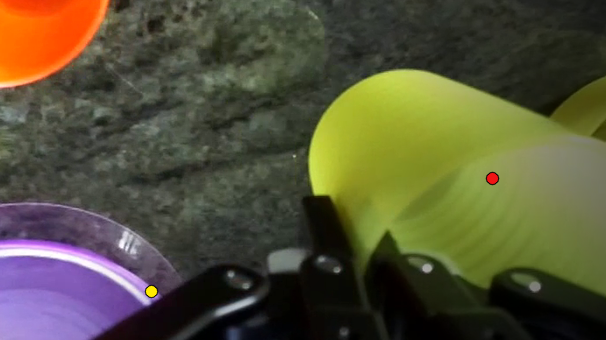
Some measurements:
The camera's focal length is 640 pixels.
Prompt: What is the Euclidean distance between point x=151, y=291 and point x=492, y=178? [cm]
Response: About 18.5 cm

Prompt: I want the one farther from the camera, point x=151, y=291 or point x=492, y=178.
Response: Point x=151, y=291

